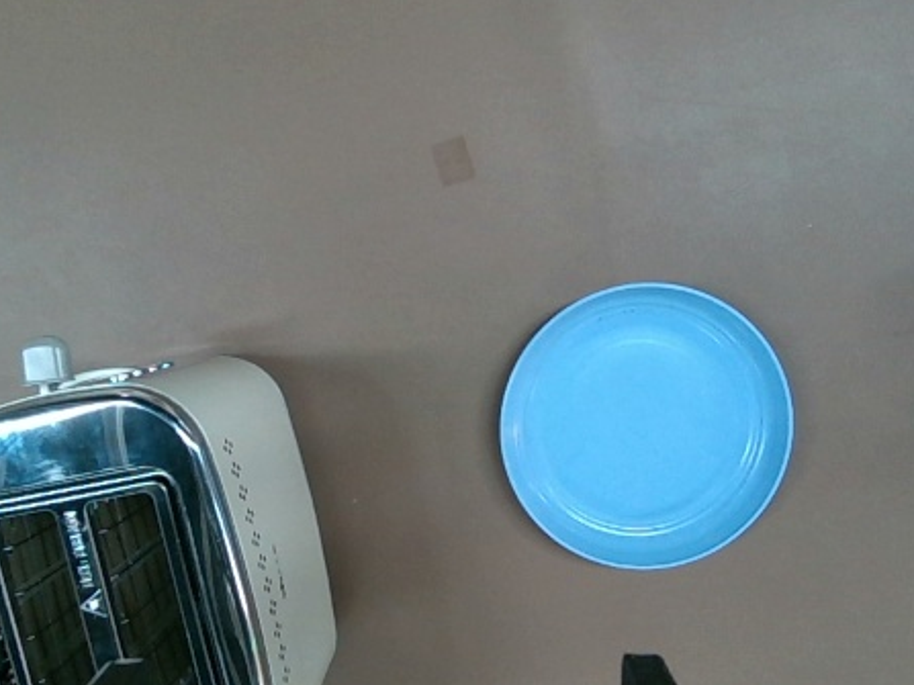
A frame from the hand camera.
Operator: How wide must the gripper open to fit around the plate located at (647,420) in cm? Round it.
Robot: Around 20 centimeters
